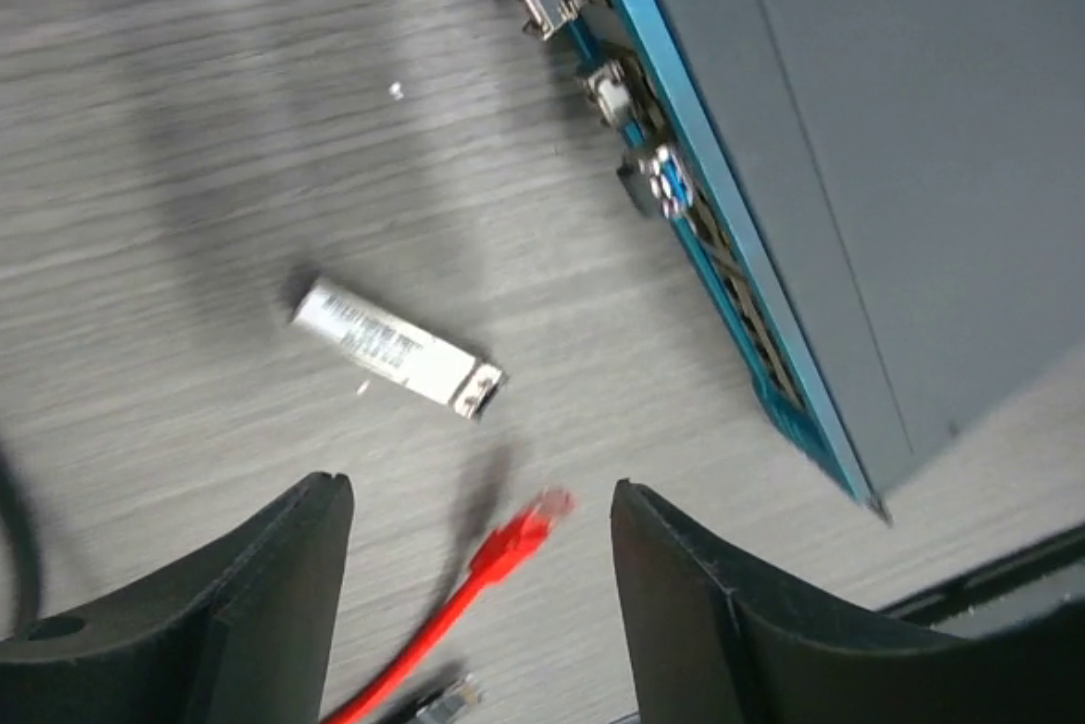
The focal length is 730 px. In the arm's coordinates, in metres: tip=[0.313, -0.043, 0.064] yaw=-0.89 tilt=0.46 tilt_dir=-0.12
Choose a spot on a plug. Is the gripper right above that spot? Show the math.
Plug: at (397, 347)
Spot straight below the gripper: (420, 382)
Offset right in the picture ≈ -0.005 m
Offset up in the picture ≈ 0.009 m
Picture right, in the arm's axes = (cos(yaw), sin(yaw)) = (cos(-0.89), sin(-0.89)) = (0.629, -0.777)
Picture up, in the arm's axes = (-sin(yaw), cos(yaw)) = (0.777, 0.629)
Move = offset right · picture right + offset up · picture up = -0.005 · (0.629, -0.777) + 0.009 · (0.777, 0.629) = (0.004, 0.010) m
Goal = tip + move = (0.313, -0.043) + (0.004, 0.010) = (0.317, -0.033) m
Length of the move = √(0.004² + 0.010²) = 0.011 m
Lined up (within 0.02 m)? 0.011 < 0.02, so yes
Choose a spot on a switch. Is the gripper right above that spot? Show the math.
Switch: at (863, 156)
Spot straight below the gripper: (420, 382)
Offset right in the picture ≈ 0.088 m
Offset up in the picture ≈ 0.058 m
Picture right, in the arm's axes = (cos(yaw), sin(yaw)) = (cos(-0.89), sin(-0.89)) = (0.629, -0.777)
Picture up, in the arm's axes = (-sin(yaw), cos(yaw)) = (0.777, 0.629)
Move = offset right · picture right + offset up · picture up = 0.088 · (0.629, -0.777) + 0.058 · (0.777, 0.629) = (0.100, -0.032) m
Goal = tip + move = (0.313, -0.043) + (0.100, -0.032) = (0.413, -0.075) m
Length of the move = √(0.100² + (-0.032)²) = 0.105 m
Lined up (within 0.02 m)? 0.105 ≥ 0.02, so no
